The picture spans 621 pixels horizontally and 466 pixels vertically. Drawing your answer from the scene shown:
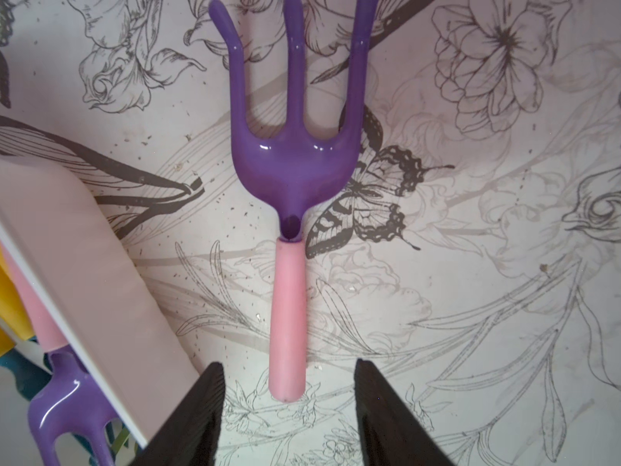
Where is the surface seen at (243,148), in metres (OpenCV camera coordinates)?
(-0.037, -0.043, 0.139)

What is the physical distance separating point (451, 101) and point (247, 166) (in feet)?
0.35

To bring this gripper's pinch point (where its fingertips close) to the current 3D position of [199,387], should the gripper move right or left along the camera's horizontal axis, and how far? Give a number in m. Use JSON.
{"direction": "left", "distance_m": 0.027}

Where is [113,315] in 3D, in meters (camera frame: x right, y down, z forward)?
(-0.116, 0.045, 0.145)

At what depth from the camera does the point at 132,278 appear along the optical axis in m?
0.17

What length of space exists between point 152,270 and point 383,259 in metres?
0.16

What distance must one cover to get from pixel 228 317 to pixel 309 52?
164 mm

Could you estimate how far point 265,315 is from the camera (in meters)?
0.18

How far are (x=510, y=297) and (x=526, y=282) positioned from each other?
0.45 inches

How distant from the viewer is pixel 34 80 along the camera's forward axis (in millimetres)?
152

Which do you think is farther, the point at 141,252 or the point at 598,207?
the point at 141,252

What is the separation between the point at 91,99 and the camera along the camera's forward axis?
15.2 cm

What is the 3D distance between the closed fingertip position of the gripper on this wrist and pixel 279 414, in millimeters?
139

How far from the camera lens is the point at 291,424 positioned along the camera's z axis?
20.8 cm

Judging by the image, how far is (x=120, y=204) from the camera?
0.17 meters

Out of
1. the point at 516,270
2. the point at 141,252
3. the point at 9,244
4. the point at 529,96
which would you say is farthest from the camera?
the point at 141,252

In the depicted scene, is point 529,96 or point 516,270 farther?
point 516,270

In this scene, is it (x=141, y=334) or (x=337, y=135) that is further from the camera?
(x=141, y=334)

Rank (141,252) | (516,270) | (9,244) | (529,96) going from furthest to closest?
(141,252)
(516,270)
(529,96)
(9,244)

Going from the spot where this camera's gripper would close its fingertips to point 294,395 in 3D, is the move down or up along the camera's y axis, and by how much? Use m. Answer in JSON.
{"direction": "down", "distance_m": 0.047}

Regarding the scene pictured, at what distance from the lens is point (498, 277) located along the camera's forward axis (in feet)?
0.52

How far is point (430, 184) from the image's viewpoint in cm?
14.8

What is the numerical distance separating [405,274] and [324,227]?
55 mm

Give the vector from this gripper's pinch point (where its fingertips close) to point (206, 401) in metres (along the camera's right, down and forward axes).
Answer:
(-0.023, -0.003, -0.021)

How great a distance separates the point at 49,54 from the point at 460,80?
237 mm

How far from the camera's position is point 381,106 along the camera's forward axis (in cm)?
14.0

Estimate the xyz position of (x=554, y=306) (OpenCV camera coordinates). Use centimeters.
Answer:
(13.7, 3.9, 16.0)
